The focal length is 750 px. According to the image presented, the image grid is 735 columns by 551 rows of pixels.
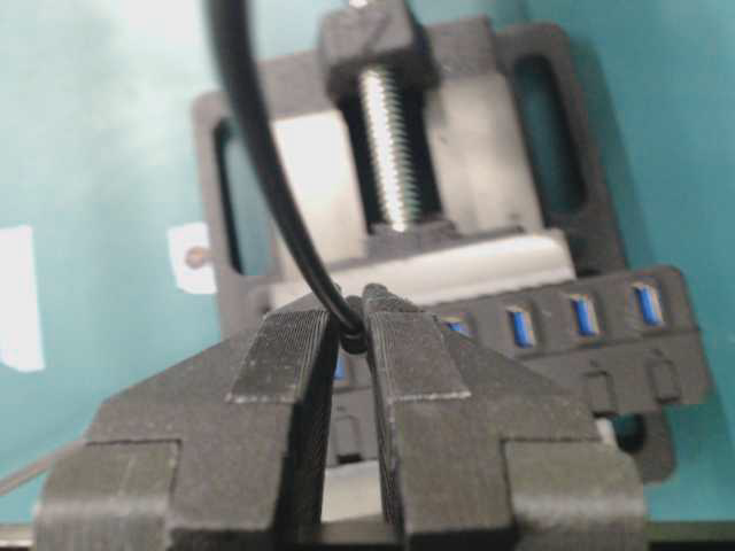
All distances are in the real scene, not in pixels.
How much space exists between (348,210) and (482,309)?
68mm

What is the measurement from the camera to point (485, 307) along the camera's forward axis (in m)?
0.245

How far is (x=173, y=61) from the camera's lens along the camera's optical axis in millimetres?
329

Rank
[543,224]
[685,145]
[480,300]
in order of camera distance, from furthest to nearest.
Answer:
[685,145] > [543,224] > [480,300]

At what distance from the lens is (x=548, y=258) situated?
24.7cm

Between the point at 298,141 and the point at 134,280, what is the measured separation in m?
0.092

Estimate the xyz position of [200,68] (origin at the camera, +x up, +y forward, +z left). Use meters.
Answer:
(0.096, 0.327, 0.071)

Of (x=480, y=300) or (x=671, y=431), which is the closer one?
(x=480, y=300)

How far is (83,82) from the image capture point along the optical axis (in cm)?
33.1

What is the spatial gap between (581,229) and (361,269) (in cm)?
9.7

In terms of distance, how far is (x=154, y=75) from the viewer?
329 mm

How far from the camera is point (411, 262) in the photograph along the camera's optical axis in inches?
9.87

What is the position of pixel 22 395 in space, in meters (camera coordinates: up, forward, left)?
(-0.046, 0.309, 0.141)

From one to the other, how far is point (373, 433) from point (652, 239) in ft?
0.472

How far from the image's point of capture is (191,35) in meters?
0.330

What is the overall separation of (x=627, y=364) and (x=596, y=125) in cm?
11.6

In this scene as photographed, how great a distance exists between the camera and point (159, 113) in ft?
1.069

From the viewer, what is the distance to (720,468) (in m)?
0.283

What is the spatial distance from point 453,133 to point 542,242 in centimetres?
6.2

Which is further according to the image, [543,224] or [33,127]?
[33,127]

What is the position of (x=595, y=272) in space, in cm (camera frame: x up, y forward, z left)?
(0.5, 29.0, -9.0)

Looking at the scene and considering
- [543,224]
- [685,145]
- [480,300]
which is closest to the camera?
[480,300]

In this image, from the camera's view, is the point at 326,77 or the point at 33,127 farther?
the point at 33,127
